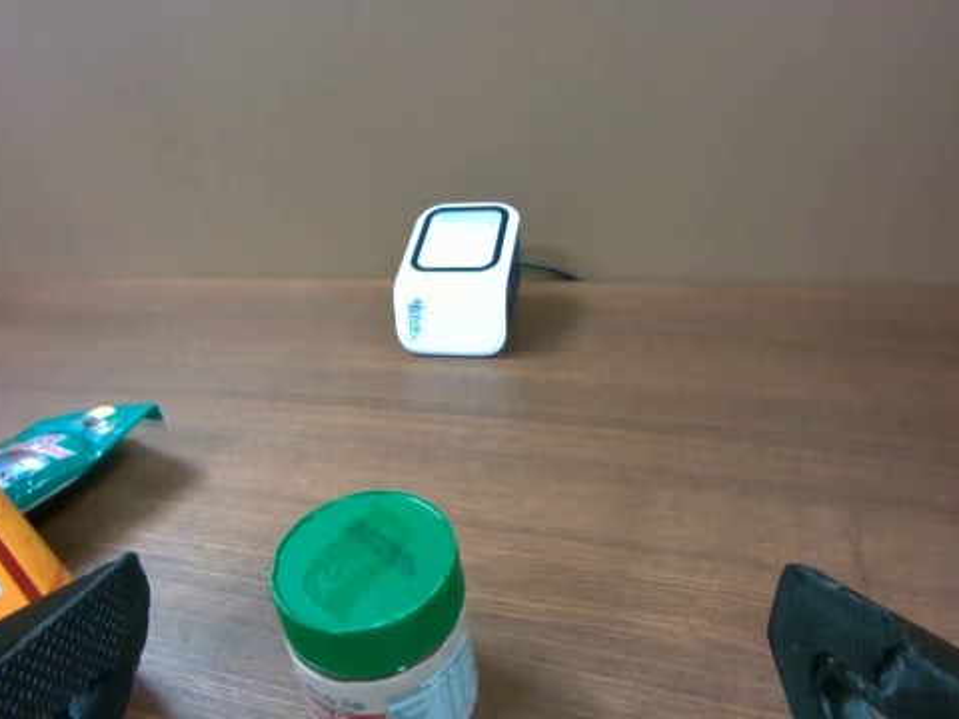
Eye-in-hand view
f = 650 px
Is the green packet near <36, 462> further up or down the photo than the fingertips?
up

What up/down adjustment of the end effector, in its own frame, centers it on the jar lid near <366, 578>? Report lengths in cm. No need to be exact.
8 cm down

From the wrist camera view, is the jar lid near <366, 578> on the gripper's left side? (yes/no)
yes

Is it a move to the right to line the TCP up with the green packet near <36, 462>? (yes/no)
no

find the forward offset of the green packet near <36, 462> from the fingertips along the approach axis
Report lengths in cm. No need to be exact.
roughly 24 cm

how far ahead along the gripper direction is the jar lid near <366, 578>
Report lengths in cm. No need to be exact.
roughly 9 cm

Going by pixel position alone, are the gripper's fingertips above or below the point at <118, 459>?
below

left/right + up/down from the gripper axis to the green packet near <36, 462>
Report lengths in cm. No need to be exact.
24 cm to the left and 14 cm down

